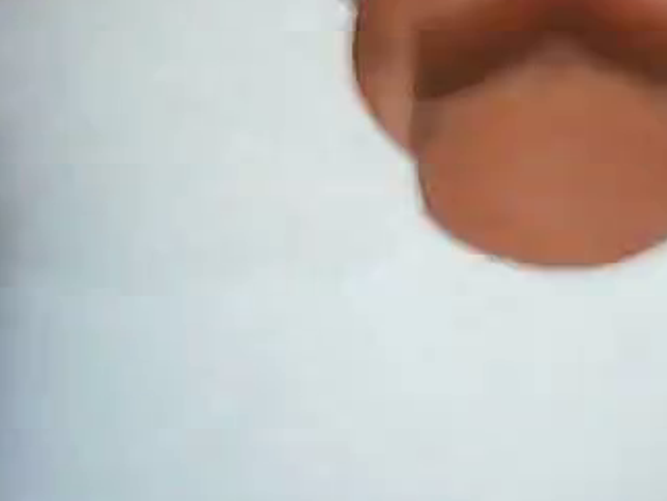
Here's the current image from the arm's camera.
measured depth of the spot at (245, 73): 151 mm.
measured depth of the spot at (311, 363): 179 mm.
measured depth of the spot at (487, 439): 188 mm.
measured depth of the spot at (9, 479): 190 mm.
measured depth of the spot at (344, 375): 180 mm.
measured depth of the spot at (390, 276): 170 mm.
